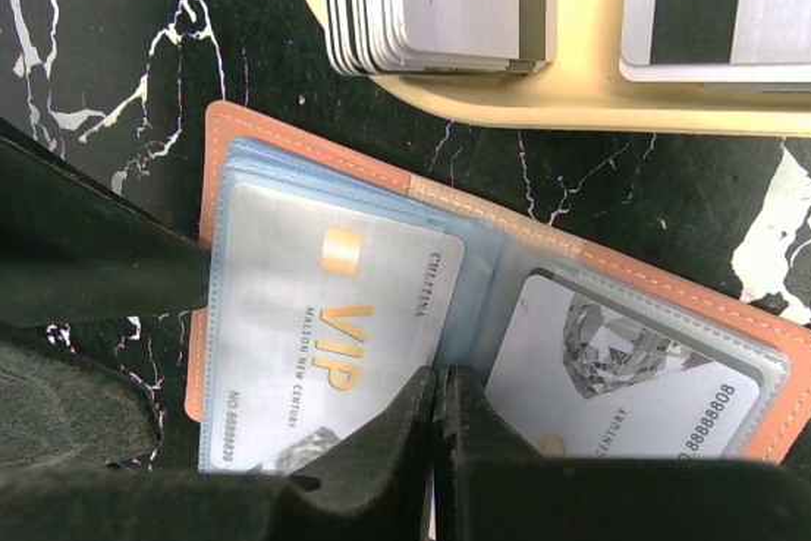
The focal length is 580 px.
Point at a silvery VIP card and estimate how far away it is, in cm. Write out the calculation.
Location: (588, 381)
Opposite edges: (503, 342), (722, 452)
Span in pixels = √((722 − 503)² + (452 − 342)²) = 245 px
Physical span ≈ 5.4 cm
Distance from the camera = focal length × physical span ÷ span in pixels = 580 × 5.4 ÷ 245 = 12.8 cm
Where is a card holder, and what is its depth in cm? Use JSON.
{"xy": [637, 335], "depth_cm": 12.5}
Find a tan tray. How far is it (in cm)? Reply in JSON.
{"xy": [581, 91], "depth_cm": 11.3}
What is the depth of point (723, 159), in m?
0.115
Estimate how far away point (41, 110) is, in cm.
17.4
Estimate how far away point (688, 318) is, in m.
0.123
